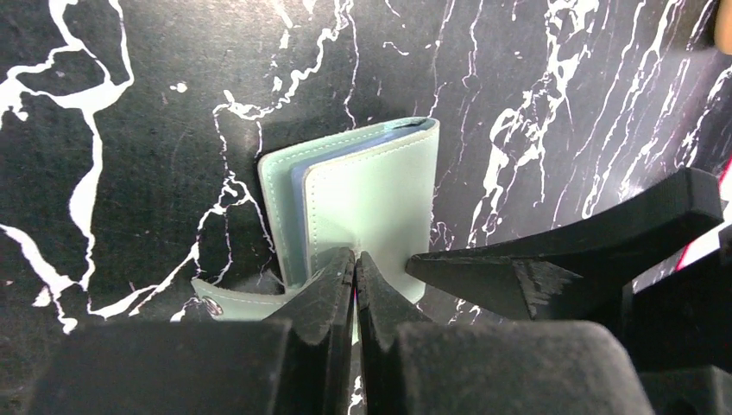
I'd like the distance from the camera to point (324, 112).

15cm

Now find how far point (669, 113) is from point (324, 112).

32cm

What's the camera's distance to point (171, 243)?

14cm

how much further is point (669, 113) than point (318, 202) from the cam

17cm

how far away is point (613, 90) from the camera in this shot

25cm

i need the depth for point (236, 154)

14cm

Point (613, 90) to point (318, 202), how far?

23cm

